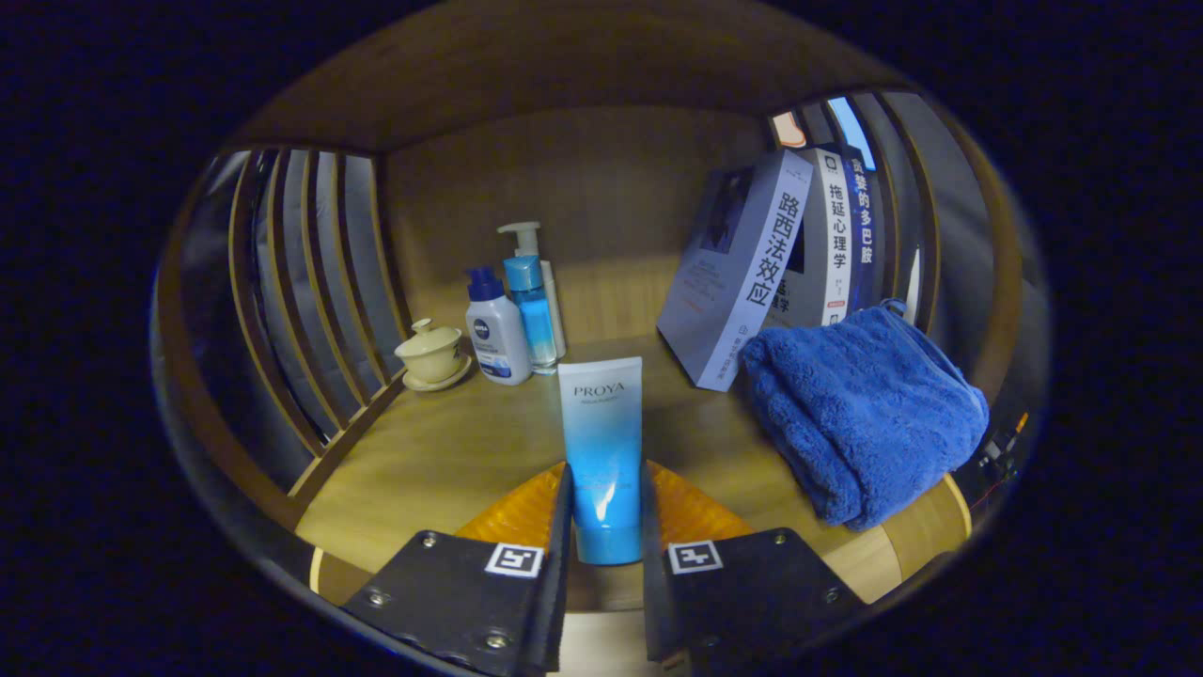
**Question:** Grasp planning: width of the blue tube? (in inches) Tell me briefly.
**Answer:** About 1.3 in, judging by the image.

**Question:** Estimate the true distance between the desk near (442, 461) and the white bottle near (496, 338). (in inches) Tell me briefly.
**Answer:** Close to 5.6 in.

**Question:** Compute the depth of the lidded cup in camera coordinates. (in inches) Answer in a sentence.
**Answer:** It's about 11.3 in away.

